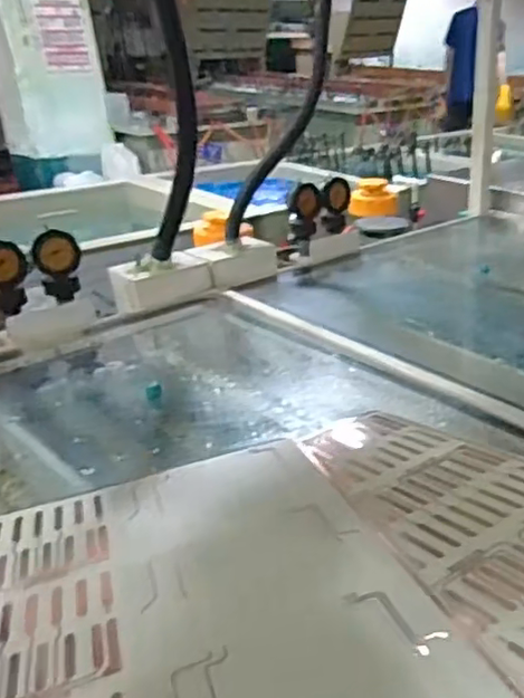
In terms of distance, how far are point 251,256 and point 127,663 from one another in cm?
103.3

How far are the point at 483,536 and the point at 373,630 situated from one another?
13.6 cm

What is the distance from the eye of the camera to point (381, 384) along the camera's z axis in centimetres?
95.1

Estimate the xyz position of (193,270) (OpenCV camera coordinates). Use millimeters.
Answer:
(-116, -142, 1367)

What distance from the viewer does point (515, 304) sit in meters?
1.288

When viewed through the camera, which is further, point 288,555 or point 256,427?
point 256,427

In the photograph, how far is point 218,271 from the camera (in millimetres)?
1383

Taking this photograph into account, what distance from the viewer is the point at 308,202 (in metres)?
1.495

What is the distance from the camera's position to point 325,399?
941 millimetres

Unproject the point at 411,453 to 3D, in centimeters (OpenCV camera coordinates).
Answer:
(16.2, 11.3, 69.3)

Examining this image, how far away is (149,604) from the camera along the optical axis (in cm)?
53.8

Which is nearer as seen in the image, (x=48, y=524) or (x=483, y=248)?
(x=48, y=524)

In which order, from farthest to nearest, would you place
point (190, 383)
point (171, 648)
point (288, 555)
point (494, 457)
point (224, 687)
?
point (190, 383) > point (494, 457) > point (288, 555) > point (171, 648) > point (224, 687)

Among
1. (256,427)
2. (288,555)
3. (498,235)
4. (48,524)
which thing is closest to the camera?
(288,555)

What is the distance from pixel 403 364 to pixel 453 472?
37.9cm

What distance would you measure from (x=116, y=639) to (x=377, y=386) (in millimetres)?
545

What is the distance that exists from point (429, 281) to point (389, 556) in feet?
3.177

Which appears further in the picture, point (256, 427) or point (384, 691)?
point (256, 427)

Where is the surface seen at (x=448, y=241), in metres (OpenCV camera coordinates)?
(0.474, -0.265, 1.663)

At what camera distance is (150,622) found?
513 mm

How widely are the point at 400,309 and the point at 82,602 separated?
2.882 ft

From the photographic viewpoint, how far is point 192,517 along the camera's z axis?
0.659 m

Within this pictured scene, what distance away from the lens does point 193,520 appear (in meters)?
0.651
